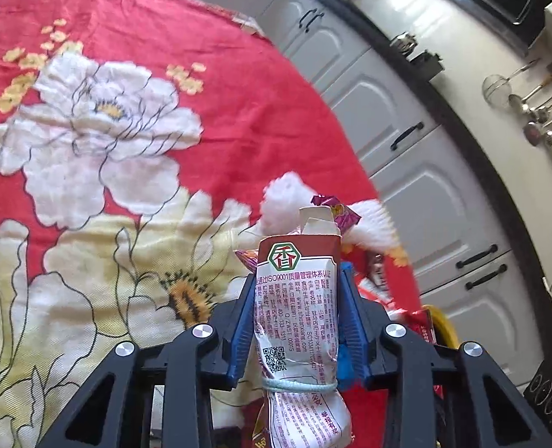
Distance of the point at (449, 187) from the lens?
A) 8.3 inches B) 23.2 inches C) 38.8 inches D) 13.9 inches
B
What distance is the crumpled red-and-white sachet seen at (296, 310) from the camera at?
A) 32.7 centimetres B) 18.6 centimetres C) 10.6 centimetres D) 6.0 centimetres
C
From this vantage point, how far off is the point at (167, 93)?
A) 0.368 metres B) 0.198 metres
B
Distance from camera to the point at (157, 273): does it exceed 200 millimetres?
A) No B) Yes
A
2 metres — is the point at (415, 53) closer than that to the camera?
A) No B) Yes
B
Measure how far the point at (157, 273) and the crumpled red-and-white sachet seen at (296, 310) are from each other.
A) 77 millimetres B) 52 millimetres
A
